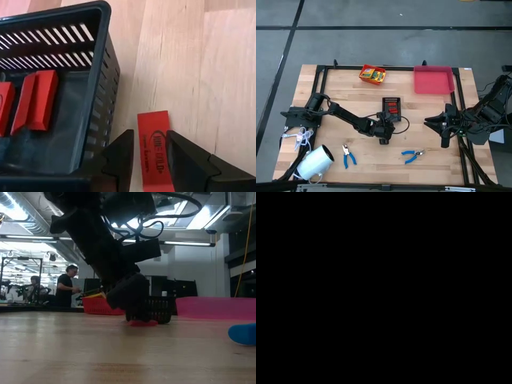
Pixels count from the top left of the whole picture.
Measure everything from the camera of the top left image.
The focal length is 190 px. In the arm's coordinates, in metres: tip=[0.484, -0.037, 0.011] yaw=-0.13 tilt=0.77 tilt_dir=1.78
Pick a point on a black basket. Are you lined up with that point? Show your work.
Black basket: pixel (69, 115)
Where the gripper would land if lowered straight down: (152, 140)
Gap right in the image ≈ -0.068 m
Gap up in the image ≈ 0.025 m
Image right, in the arm's axes = (cos(yaw), sin(yaw)) = (cos(-0.13), sin(-0.13)) = (0.992, -0.130)
Image up, in the arm's axes = (-sin(yaw), cos(yaw)) = (0.130, 0.992)
Move = gap right · image right + gap up · image up = -0.068 · (0.992, -0.130) + 0.025 · (0.130, 0.992) = (-0.064, 0.034) m
New position = tip + move = (0.484, -0.037) + (-0.064, 0.034) = (0.420, -0.003) m
Distance to move = √((-0.064)² + 0.034²) = 0.072 m
Lined up (within 0.02 m)? 0.072 ≥ 0.02, so no
